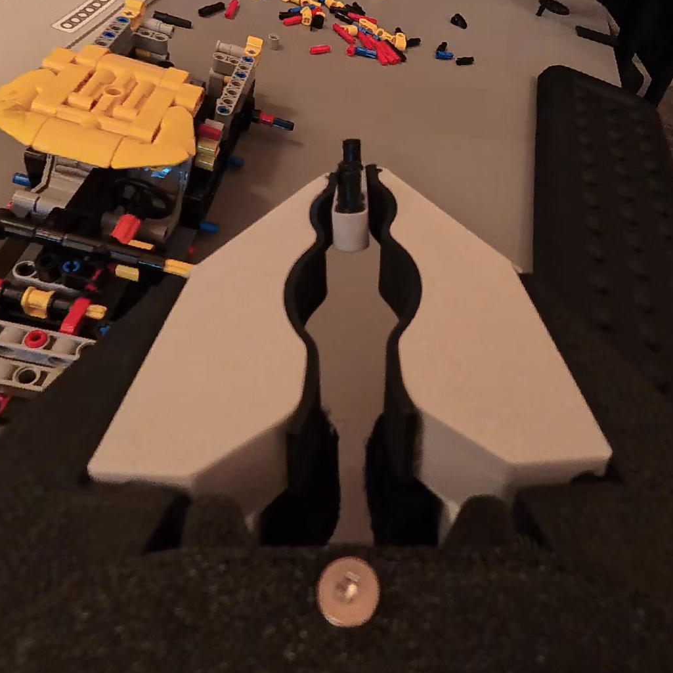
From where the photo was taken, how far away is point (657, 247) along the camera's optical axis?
280mm

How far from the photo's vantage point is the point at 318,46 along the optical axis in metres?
0.338

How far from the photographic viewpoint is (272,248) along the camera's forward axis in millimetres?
101

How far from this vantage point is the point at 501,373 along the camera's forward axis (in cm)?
7.9

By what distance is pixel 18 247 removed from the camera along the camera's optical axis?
20.5 cm

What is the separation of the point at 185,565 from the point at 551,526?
3.9cm

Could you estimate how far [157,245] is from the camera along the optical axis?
0.209 metres

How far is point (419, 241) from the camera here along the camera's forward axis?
0.334 feet

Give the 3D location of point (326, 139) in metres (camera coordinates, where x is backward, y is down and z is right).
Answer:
(-0.295, -0.119, -0.005)

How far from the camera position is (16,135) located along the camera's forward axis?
16.4cm

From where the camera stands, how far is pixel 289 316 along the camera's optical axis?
89mm

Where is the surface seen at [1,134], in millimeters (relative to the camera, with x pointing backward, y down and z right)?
(-244, -99, -159)

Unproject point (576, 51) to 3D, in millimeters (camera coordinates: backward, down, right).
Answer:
(-441, -270, 227)
